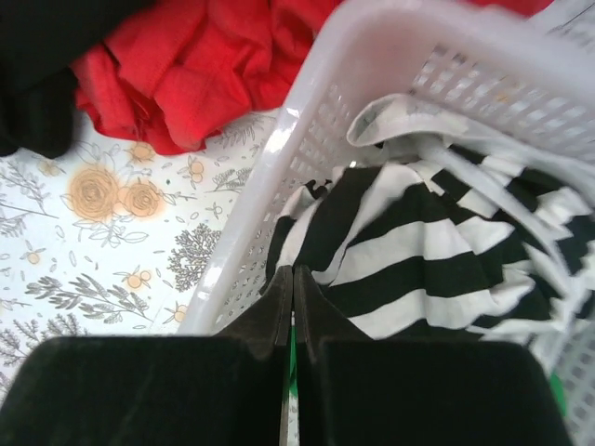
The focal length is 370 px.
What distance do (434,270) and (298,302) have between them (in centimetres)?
10.9

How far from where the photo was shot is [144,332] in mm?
299

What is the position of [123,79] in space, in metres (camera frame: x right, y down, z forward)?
(-0.107, -0.091, 0.223)

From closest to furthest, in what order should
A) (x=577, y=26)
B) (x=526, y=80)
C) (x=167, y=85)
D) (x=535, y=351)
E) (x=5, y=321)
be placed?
(x=526, y=80) → (x=535, y=351) → (x=167, y=85) → (x=577, y=26) → (x=5, y=321)

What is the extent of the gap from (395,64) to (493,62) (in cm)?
4.6

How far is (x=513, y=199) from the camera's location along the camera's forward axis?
0.19m

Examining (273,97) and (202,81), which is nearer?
(202,81)

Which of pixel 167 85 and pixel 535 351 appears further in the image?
pixel 167 85

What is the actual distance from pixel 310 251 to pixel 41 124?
225 mm

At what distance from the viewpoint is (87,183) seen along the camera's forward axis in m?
0.29

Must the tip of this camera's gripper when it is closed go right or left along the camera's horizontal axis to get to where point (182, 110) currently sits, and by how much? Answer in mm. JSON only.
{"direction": "left", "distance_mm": 71}

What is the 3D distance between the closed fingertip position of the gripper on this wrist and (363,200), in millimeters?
59

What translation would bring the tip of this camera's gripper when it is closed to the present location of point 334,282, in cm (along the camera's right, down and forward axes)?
(2.1, 1.1, 5.0)

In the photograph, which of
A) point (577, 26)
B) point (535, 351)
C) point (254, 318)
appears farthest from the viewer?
point (577, 26)

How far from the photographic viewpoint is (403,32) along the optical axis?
17.1 centimetres

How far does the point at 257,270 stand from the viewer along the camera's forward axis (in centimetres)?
20.9

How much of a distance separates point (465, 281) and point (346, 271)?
0.195 feet

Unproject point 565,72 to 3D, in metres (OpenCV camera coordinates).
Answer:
(0.118, -0.068, 0.159)

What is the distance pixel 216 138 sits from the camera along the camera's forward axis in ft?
0.91

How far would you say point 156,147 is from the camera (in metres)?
0.27

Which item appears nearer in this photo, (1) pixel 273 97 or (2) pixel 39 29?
(2) pixel 39 29

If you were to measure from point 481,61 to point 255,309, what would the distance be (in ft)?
0.52

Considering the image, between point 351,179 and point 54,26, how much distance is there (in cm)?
18.1

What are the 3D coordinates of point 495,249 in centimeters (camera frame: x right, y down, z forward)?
(10.1, 1.1, 18.5)

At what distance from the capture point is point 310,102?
0.555 ft

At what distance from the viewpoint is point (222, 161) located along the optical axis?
28.0 cm

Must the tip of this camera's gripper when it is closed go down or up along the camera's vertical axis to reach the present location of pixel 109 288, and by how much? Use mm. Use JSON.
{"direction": "down", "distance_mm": 31}
